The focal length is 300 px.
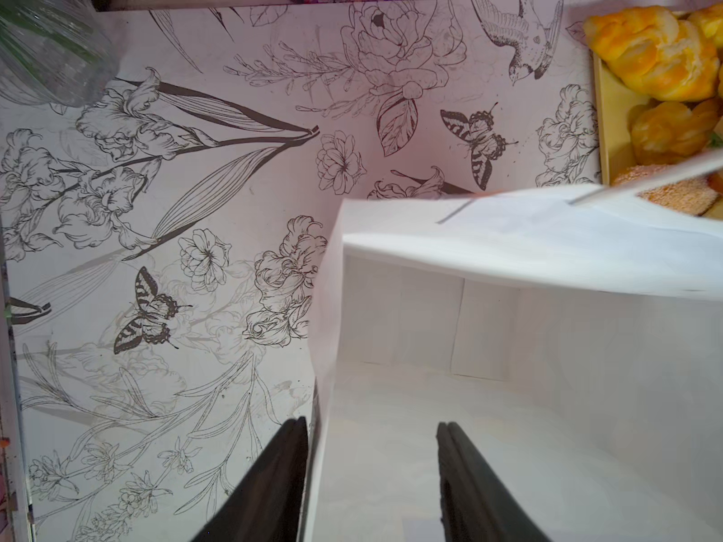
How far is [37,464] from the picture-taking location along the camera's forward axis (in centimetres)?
34.3

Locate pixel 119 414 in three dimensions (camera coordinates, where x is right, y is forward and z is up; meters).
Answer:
(-0.259, 0.344, -0.145)

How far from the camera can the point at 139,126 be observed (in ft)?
1.10

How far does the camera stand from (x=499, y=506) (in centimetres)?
6.8

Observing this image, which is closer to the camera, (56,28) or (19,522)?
(56,28)

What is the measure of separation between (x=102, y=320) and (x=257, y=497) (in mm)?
371

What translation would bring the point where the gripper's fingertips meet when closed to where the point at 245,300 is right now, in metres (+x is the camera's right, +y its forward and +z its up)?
(-0.131, 0.247, 0.019)

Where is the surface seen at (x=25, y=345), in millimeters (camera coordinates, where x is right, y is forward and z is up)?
(-350, 339, -73)

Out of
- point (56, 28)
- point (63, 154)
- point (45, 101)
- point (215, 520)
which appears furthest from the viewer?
point (63, 154)

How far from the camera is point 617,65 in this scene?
0.31 meters

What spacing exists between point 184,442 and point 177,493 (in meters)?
0.05

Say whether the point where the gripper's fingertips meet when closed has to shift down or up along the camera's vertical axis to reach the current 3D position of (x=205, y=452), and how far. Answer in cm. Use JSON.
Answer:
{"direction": "down", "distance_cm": 13.7}

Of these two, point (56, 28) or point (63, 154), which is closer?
point (56, 28)

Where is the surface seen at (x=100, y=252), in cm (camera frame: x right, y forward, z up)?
(-27.5, 33.8, 1.8)

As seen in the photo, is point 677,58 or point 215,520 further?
point 677,58

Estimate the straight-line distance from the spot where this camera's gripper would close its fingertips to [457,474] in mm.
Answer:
26

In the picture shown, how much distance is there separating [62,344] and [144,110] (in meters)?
0.25

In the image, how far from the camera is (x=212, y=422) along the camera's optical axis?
34.6cm

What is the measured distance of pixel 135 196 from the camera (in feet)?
1.10

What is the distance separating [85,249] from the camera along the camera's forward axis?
337mm

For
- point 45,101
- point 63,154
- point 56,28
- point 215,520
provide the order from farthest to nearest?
point 63,154 → point 45,101 → point 56,28 → point 215,520

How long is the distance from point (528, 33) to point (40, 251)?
0.58m

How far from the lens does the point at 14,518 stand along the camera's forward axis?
347mm

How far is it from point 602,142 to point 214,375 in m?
0.50

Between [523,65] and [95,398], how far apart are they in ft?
1.93

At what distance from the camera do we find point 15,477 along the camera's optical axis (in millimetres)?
344

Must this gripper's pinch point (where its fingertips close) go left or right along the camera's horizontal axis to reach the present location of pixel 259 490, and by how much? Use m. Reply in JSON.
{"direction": "left", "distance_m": 0.027}
